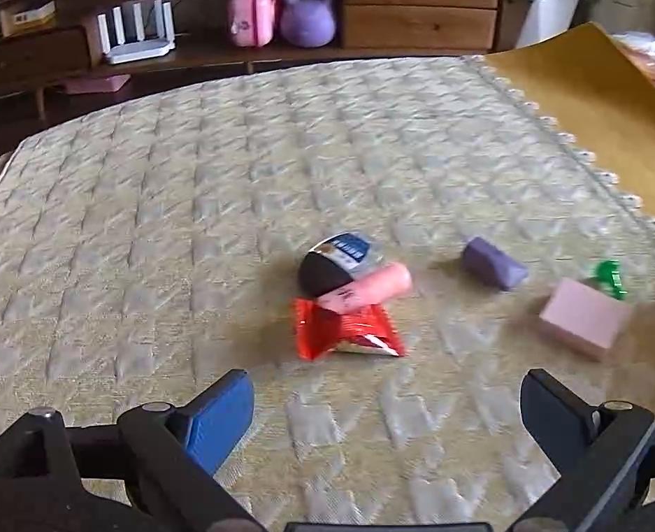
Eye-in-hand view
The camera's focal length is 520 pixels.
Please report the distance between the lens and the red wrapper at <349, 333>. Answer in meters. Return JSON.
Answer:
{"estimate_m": 0.252}
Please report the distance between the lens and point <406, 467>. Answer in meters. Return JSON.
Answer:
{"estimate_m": 0.216}
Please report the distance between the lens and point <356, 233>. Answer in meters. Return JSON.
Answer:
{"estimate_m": 0.341}
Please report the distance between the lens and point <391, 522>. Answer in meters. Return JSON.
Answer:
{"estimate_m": 0.197}
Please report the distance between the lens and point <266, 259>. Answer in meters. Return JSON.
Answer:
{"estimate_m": 0.324}
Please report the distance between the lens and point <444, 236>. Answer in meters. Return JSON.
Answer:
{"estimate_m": 0.337}
